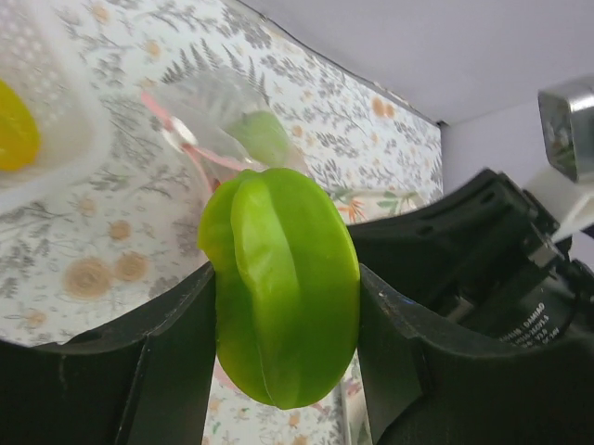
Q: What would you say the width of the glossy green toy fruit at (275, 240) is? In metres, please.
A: About 0.050 metres.
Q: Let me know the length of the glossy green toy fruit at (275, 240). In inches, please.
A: About 3.2 inches.
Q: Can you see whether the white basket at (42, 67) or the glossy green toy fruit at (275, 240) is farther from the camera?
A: The white basket.
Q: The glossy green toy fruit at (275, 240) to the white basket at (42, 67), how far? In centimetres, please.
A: About 25.7 centimetres.
